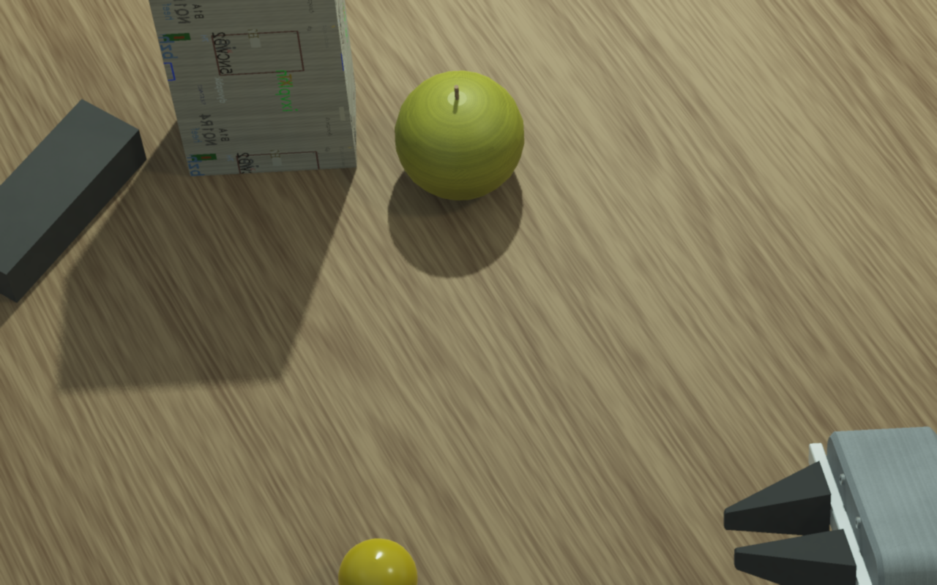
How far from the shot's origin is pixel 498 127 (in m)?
1.222

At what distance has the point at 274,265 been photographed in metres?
1.247

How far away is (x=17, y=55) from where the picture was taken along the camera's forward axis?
4.389 ft

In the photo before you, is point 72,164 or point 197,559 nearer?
point 197,559

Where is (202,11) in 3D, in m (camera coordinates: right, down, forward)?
(-0.139, -0.147, 1.163)

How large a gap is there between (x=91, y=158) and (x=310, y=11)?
0.570 feet

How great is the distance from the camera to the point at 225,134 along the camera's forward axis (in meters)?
1.251

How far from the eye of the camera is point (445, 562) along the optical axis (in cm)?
114.2

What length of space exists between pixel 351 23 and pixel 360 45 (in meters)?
0.019

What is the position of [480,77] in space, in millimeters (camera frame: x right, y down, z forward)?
(7, -120, 1238)

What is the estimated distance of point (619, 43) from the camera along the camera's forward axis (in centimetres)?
132.6

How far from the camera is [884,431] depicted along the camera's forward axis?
0.993 metres

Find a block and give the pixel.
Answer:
[62,191]

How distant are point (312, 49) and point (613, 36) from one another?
0.720 ft

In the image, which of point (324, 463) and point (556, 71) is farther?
point (556, 71)

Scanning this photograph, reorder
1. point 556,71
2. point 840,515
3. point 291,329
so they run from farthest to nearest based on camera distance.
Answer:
point 556,71 > point 291,329 > point 840,515

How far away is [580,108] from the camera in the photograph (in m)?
1.300

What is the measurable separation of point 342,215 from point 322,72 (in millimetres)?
94
